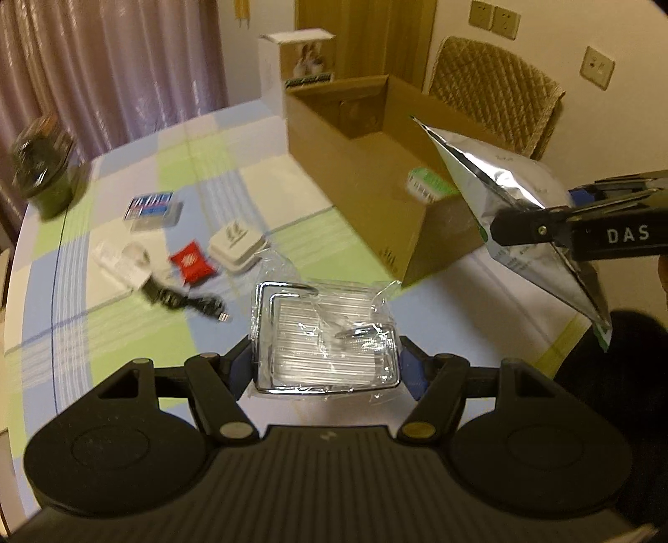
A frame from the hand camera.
| depth at the point at (366, 106) | 54 cm. |
| measured distance the point at (212, 416) to the point at (426, 280) | 35 cm. |
| viewer distance to the point at (212, 416) | 6 cm. |
| dist the point at (104, 347) to the point at (366, 106) | 59 cm. |
| the point at (189, 249) ↔ the point at (292, 99) distance | 27 cm. |
| front-most of the point at (104, 347), the point at (292, 99) | The point at (104, 347). |
